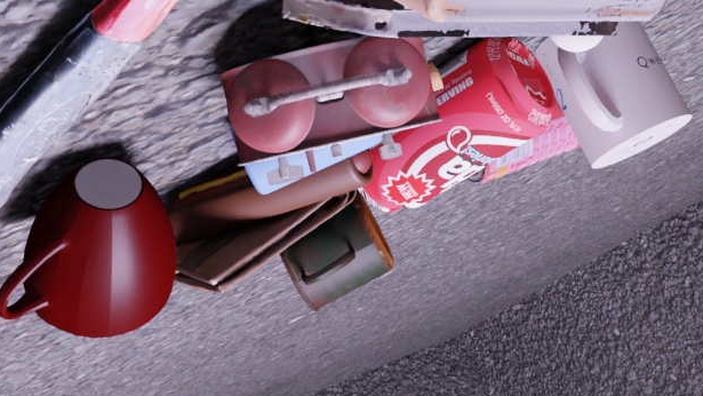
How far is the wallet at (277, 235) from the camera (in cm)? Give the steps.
Edge pixels: (178, 253), (355, 198)
True size ≈ 13.0 cm
Apparent size = sqrt((355 - 178)^2 + (253 - 198)^2) = 185 px
Focal length ≈ 1050 px
Distance = focal length * true size / apparent size = 1050 * 13.0 / 185 = 73.8 cm
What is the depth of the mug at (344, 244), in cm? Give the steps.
Edge pixels: (289, 275), (379, 227)
True size ≈ 8.8 cm
Apparent size = sqrt((379 - 289)^2 + (275 - 227)^2) = 102 px
Distance = focal length * true size / apparent size = 1050 * 8.8 / 102 = 90.6 cm
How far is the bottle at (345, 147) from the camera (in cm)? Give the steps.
Edge pixels: (240, 163), (435, 105)
True size ≈ 12.6 cm
Apparent size = sqrt((435 - 240)^2 + (163 - 105)^2) = 203 px
Distance = focal length * true size / apparent size = 1050 * 12.6 / 203 = 65.2 cm
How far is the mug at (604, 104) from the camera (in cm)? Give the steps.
Edge pixels: (549, 39), (614, 164)
True size ≈ 10.4 cm
Apparent size = sqrt((614 - 549)^2 + (164 - 39)^2) = 141 px
Distance = focal length * true size / apparent size = 1050 * 10.4 / 141 = 77.4 cm
